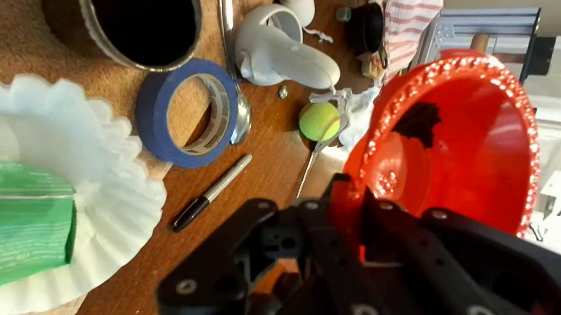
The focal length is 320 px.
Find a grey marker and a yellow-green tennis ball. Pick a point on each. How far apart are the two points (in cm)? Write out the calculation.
Grey marker: pixel (214, 192), depth ≈ 38.1 cm
Yellow-green tennis ball: pixel (319, 121), depth ≈ 48.2 cm
Difference across the image ≈ 16.6 cm
Depth difference = 48.2 - 38.1 = 10.1 cm
Straight-line distance = √(difference across the image² + depth difference²) = √(16.6² + 10.1²) = 19.4 cm
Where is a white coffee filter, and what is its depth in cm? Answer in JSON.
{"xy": [118, 192], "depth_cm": 26.3}
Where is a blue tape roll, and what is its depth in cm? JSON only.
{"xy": [153, 117], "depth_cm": 27.1}
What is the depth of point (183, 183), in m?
0.35
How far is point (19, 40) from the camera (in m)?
0.21
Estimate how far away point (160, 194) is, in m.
0.25
